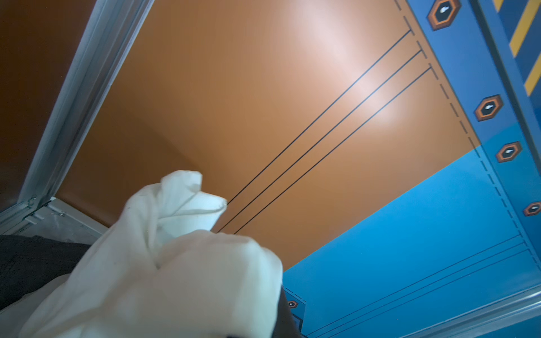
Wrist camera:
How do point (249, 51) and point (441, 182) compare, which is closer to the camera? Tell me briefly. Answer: It looks like point (249, 51) is nearer.
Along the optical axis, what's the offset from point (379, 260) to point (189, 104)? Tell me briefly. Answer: My estimate is -18.1 centimeters.
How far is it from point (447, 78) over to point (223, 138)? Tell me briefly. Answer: It comes to 42.6 centimeters.
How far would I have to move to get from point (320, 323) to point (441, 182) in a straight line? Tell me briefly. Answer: Estimated: 61.0 centimeters.
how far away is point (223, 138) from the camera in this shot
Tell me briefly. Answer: Roughly 39.6 centimeters from the viewpoint.
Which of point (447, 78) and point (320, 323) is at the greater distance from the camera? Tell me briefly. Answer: Looks like point (320, 323).
